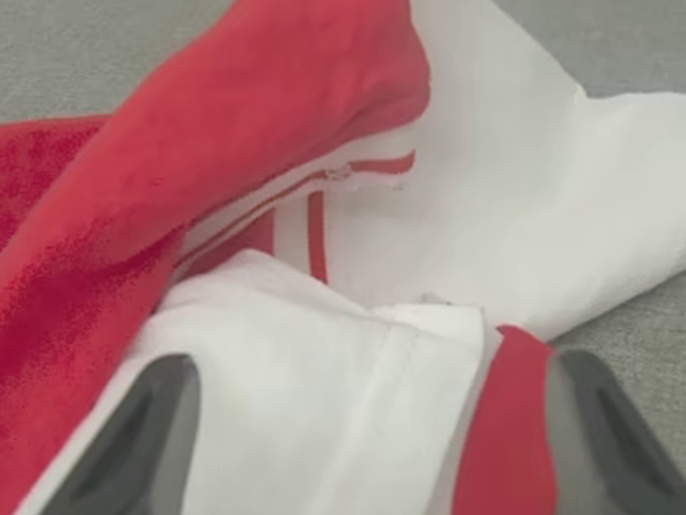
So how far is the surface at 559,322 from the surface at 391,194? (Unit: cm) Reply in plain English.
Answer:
The actual distance between the surface at 559,322 and the surface at 391,194 is close to 4.5 centimetres.
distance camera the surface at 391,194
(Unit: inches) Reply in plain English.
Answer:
Relative to the camera, the surface at 391,194 sits at a depth of 7.1 inches.
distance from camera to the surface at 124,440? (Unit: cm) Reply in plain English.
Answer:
The surface at 124,440 is at a depth of 8.8 centimetres.
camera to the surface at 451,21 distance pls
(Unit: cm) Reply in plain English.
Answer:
From where the picture was taken, the surface at 451,21 is about 18.6 centimetres away.
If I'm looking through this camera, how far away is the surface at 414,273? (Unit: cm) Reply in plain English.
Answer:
The z-distance from the camera to the surface at 414,273 is 17.9 centimetres.
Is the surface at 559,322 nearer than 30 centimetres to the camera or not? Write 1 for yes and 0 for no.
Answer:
1
